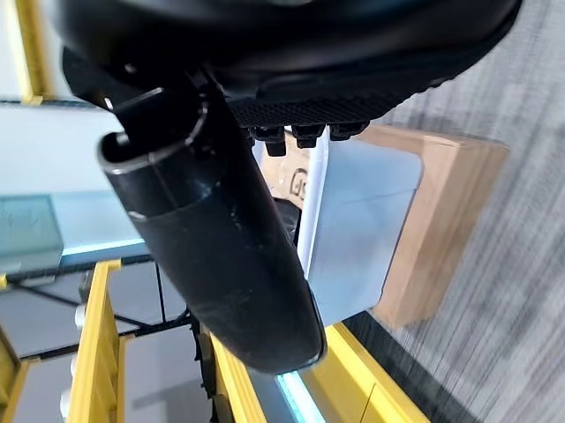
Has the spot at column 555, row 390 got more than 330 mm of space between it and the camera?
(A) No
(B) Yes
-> B
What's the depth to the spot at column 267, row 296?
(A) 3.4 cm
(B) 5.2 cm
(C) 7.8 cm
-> C
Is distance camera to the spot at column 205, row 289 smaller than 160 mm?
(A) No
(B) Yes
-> B
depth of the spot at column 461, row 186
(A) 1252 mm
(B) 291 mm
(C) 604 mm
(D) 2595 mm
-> C
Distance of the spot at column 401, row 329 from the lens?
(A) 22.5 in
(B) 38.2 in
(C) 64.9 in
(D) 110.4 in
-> B
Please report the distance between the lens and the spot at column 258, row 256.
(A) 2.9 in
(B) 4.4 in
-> A
